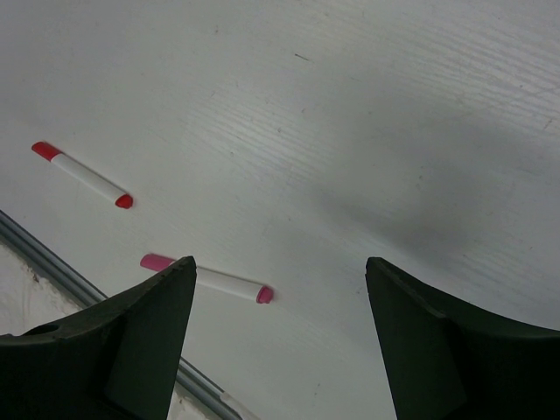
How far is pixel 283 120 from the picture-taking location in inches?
8.32

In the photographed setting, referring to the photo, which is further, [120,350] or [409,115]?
[409,115]

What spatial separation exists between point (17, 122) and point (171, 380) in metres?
0.34

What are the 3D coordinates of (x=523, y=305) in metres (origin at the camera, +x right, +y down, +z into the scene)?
(0.125, 0.049, 0.178)

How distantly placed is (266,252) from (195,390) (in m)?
0.17

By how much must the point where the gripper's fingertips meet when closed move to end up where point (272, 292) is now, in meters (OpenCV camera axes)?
(-0.007, 0.034, 0.099)

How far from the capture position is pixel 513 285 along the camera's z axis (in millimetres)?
178

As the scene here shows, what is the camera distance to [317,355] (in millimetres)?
245

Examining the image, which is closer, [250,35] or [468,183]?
[468,183]

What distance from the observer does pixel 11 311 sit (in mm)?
431

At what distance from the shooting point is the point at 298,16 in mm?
191

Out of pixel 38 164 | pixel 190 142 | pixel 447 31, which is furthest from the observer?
pixel 38 164

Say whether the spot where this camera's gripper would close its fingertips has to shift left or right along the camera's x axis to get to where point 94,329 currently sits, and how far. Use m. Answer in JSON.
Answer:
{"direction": "left", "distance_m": 0.039}

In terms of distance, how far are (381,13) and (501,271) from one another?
5.80 inches

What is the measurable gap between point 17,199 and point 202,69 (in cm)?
28.7

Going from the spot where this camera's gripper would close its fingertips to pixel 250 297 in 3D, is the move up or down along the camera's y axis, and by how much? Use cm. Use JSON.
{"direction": "down", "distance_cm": 3.7}

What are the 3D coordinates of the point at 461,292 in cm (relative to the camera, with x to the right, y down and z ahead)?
(9.9, 4.5, 19.0)

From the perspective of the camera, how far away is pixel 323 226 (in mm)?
217

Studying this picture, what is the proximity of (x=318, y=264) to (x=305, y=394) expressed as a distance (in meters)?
0.11

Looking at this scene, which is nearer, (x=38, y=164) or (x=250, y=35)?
(x=250, y=35)

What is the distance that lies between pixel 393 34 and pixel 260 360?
24.1cm

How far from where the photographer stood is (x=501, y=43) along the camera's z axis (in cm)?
15.5

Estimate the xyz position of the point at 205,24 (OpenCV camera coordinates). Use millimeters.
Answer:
(-51, -120, 218)

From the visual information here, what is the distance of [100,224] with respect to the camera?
316 millimetres

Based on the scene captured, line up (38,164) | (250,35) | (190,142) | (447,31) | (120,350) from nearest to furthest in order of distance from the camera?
(120,350)
(447,31)
(250,35)
(190,142)
(38,164)

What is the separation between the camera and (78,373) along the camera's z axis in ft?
0.21

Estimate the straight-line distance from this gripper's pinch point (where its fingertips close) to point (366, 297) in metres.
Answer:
0.09
